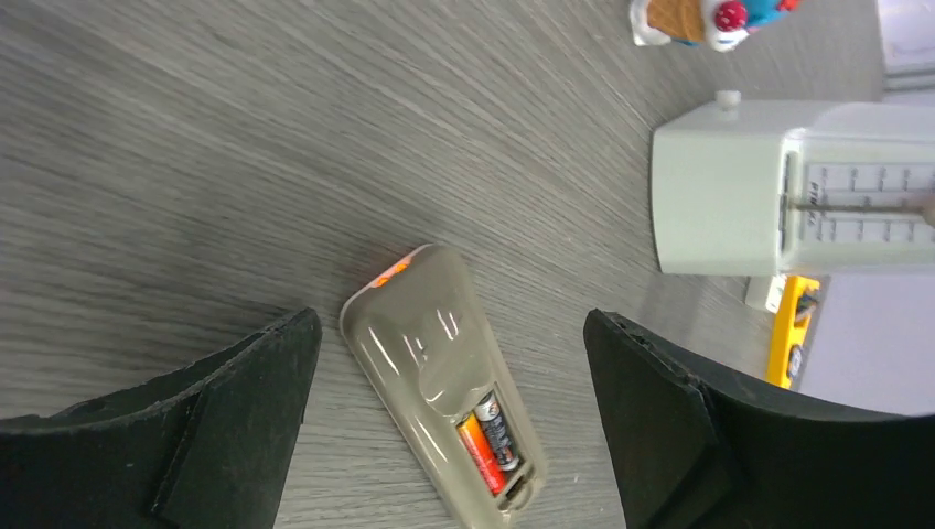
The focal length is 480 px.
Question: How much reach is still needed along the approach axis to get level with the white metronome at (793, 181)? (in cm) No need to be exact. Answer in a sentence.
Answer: The axial distance from the jaws to the white metronome at (793, 181) is 11 cm.

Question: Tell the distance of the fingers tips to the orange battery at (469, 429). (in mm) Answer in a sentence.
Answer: The distance separating the orange battery at (469, 429) from the fingertips is 54 mm.

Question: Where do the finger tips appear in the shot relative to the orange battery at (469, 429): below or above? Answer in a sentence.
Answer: In the shot, the finger tips are above the orange battery at (469, 429).

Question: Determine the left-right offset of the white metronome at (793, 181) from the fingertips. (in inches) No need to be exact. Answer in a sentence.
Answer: The lateral offset of the white metronome at (793, 181) from the gripper fingertips is 7 in right.

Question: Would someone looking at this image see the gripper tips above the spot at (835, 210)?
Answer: No.

